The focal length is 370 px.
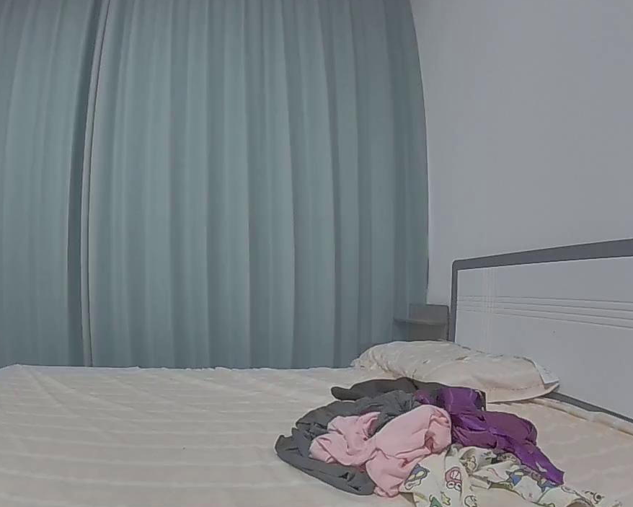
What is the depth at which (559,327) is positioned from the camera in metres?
1.037

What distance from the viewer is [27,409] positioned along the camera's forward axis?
2.401 ft

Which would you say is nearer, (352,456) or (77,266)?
(352,456)

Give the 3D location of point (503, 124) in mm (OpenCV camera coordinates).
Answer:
(722, -515, 1407)

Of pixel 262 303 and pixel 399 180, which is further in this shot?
pixel 399 180

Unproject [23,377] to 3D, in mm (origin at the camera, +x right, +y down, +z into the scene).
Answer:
(-1057, 406, 1041)

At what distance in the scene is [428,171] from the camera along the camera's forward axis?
80.16 inches

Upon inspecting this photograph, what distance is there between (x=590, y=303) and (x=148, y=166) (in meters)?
1.852

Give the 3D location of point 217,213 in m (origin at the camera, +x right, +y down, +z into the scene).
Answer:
(-0.470, -0.201, 1.783)

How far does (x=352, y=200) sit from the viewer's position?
194.9 centimetres

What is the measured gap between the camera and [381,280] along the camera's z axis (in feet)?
6.495

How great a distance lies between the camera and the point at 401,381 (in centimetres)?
78.8

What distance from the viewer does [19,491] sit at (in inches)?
14.73

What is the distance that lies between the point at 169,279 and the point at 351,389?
3.960 ft

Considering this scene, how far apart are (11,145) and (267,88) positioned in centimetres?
138.7

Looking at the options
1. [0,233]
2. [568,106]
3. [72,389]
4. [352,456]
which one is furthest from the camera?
[0,233]

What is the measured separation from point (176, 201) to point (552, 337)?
5.378ft

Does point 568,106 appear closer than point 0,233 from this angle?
Yes

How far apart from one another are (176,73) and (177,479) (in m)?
1.938

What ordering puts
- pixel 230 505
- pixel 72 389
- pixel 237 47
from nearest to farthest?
pixel 230 505 → pixel 72 389 → pixel 237 47

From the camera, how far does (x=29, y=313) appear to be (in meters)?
1.514

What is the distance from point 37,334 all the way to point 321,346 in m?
1.446

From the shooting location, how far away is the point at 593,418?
2.652ft
